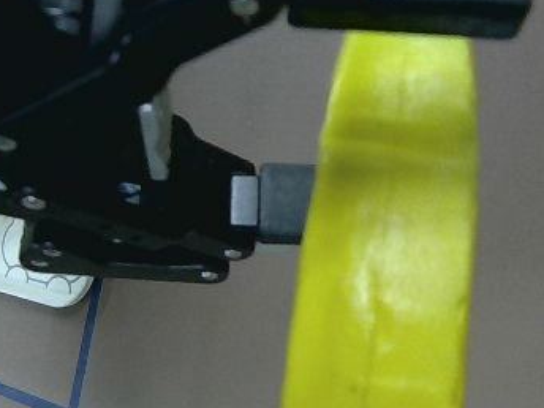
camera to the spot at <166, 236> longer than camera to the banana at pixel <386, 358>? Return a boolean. true
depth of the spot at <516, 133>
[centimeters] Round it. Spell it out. forty-one centimetres
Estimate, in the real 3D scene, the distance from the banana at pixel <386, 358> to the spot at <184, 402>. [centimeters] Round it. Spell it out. forty-one centimetres
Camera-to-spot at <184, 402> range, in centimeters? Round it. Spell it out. fifty-one centimetres
